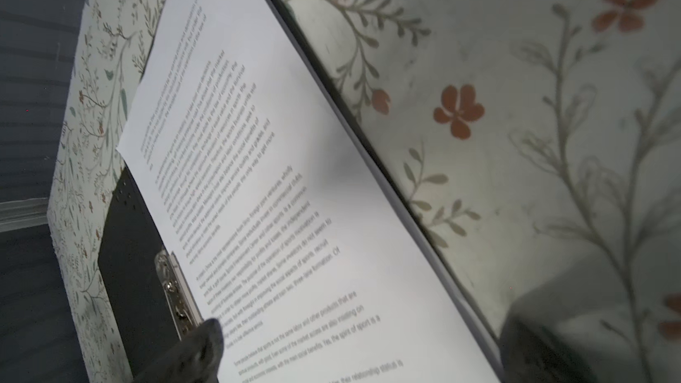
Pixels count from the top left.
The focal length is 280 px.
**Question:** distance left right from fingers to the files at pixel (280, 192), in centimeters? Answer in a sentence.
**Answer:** The side offset from the fingertips to the files at pixel (280, 192) works out to 4.4 cm left.

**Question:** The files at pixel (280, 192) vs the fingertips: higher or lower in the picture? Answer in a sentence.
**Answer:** In the picture, the files at pixel (280, 192) appears higher than the fingertips.

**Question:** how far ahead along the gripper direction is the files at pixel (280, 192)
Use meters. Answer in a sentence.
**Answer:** For the fingertips to be even with the files at pixel (280, 192), the arm must advance 0.072 m.

